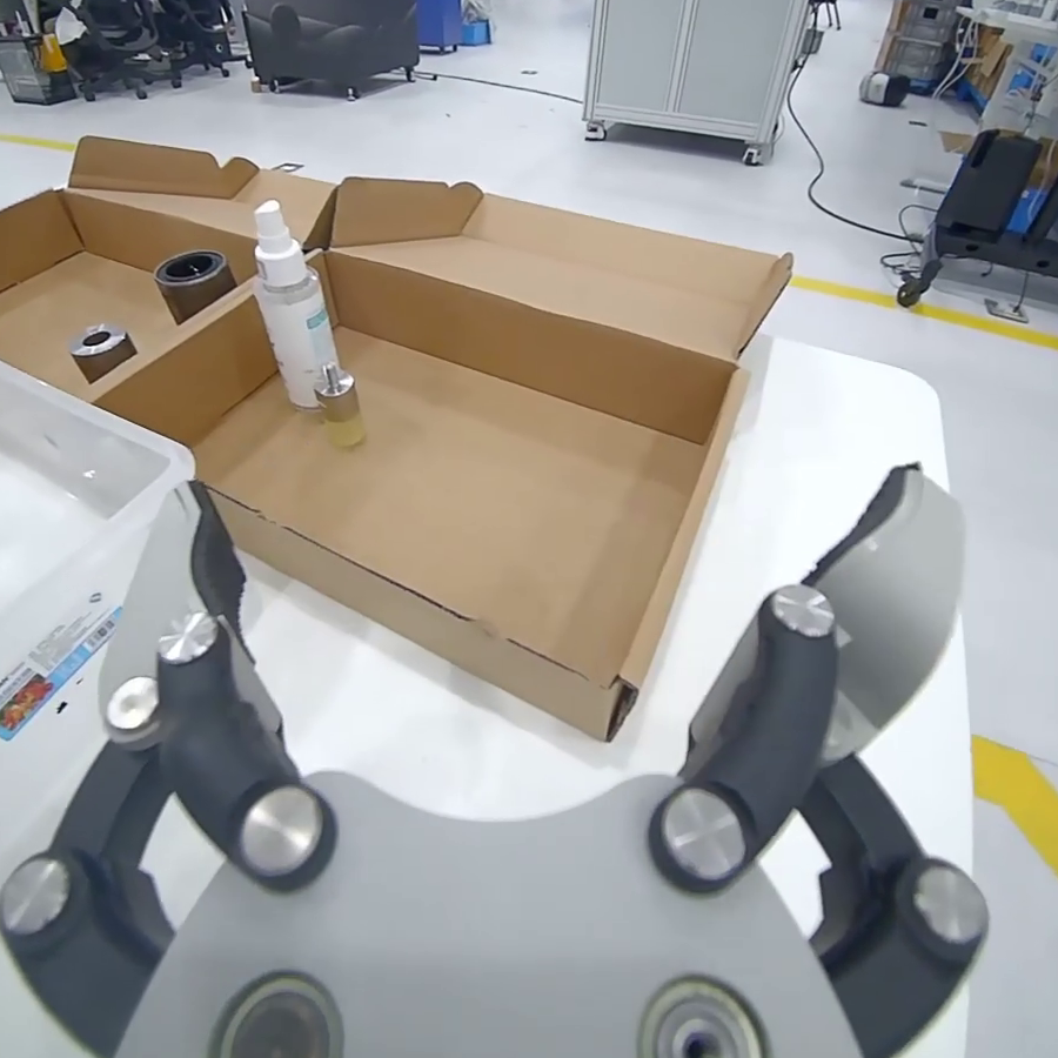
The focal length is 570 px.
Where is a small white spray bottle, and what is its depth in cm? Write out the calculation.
Pixel: (288, 289)
Opposite edges: (263, 314), (323, 296)
Apparent span = sqrt((323 - 263)**2 + (314 - 296)**2) = 63 px
True span ~ 3.8 cm
Distance = focal length * true span / apparent span = 570 * 3.8 / 63 = 34.4 cm
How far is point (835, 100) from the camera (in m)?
3.609
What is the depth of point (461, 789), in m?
0.243
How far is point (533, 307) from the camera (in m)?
0.383
